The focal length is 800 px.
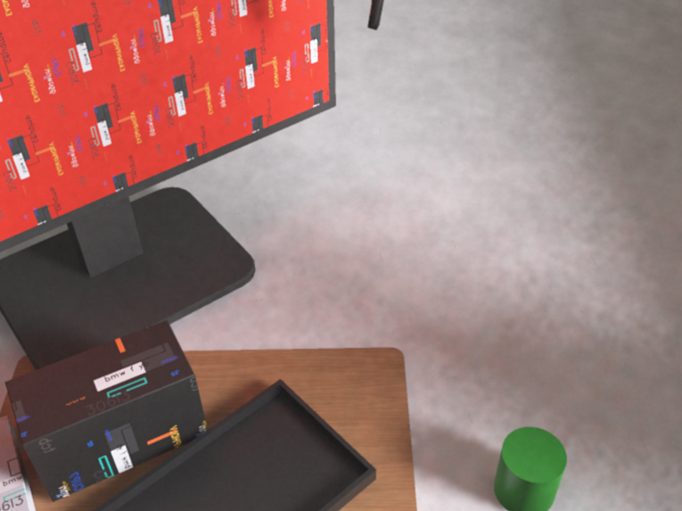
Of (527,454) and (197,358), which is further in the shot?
(197,358)

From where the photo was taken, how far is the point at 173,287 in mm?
750

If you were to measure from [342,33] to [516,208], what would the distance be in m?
0.412

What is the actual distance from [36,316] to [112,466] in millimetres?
185

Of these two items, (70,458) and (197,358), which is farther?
(197,358)

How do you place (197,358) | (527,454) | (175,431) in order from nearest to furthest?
(527,454), (175,431), (197,358)

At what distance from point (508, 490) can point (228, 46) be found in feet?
1.404

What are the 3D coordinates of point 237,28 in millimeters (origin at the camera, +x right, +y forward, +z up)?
(-89, 690, 195)

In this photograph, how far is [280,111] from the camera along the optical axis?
2.544ft

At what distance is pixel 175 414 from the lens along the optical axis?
0.610 meters

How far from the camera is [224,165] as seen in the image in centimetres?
90.2

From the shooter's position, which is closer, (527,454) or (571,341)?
(527,454)

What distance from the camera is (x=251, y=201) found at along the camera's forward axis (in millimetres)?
857

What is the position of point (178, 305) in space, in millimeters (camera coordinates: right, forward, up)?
(-148, 734, -45)

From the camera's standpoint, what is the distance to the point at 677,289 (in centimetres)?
75.7

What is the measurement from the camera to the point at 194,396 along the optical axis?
60.8cm

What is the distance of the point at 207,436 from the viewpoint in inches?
24.82

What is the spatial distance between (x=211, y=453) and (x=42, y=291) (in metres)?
0.245

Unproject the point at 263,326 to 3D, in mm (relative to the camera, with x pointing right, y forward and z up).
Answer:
(-70, 731, -65)

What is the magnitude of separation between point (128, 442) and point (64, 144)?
24.3 centimetres

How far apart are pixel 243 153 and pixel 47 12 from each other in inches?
14.00

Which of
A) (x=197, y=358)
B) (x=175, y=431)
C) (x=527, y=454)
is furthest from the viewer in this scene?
(x=197, y=358)

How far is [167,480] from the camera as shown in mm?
615
